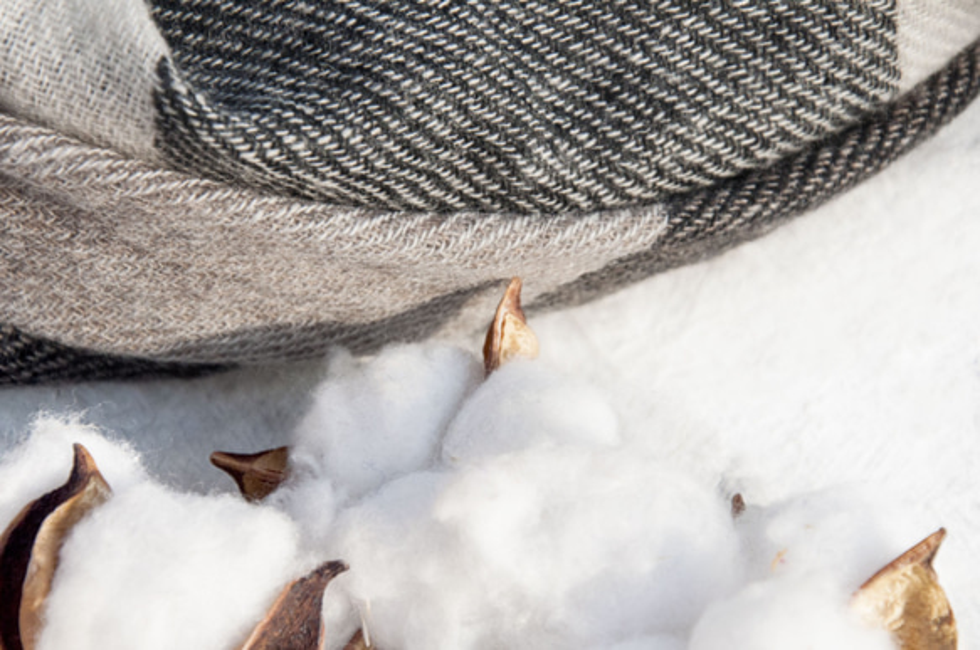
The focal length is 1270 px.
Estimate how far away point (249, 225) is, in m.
0.20
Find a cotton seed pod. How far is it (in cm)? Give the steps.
Location: (508, 331)
Endpoints: (501, 365), (518, 277)
Apparent span = √((518 - 501)² + (365 - 277)²) = 90 px
Real span ≈ 1.4 cm
Distance = focal length × real span / apparent span = 1270 × 1.4 / 90 = 19.8 cm
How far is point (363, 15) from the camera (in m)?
0.20
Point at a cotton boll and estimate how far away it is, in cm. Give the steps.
Location: (595, 538)
Endpoints: (441, 497), (737, 575)
Apparent span = √((737 - 441)² + (575 - 497)²) = 306 px
Real span ≈ 4.1 cm
Distance = focal length × real span / apparent span = 1270 × 4.1 / 306 = 17.0 cm
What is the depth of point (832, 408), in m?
0.23
